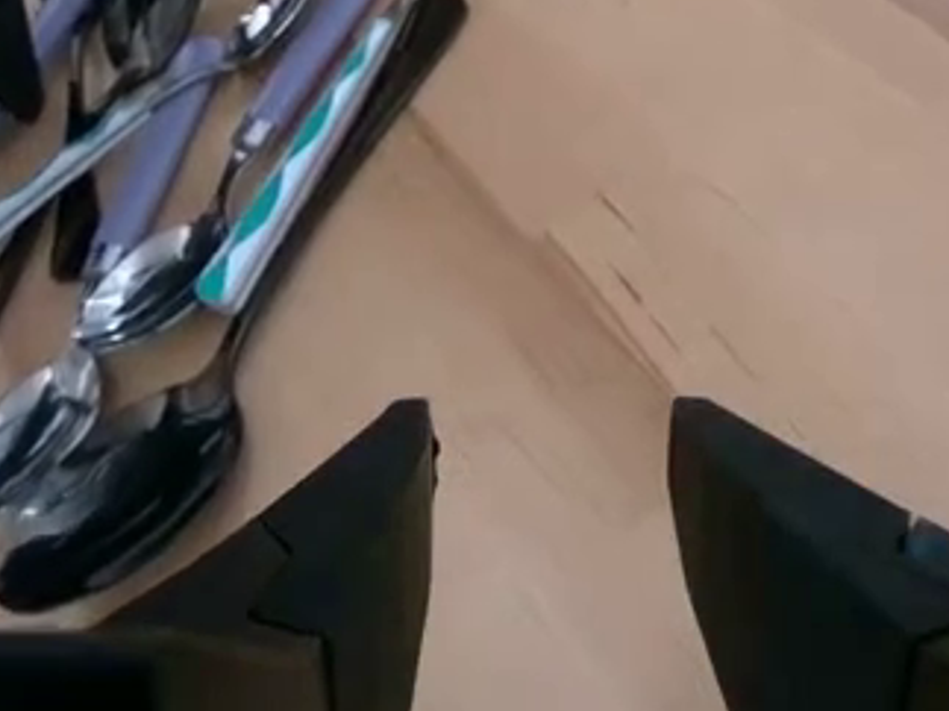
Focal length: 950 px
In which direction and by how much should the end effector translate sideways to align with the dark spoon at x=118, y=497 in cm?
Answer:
Left by 9.2 cm.
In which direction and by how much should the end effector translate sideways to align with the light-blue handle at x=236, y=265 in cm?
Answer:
Left by 7.3 cm.
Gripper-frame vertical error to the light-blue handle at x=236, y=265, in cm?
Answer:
Down by 3.1 cm.
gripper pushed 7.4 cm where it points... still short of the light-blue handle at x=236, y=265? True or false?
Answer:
True.
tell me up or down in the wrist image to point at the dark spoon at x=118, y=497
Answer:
Down.
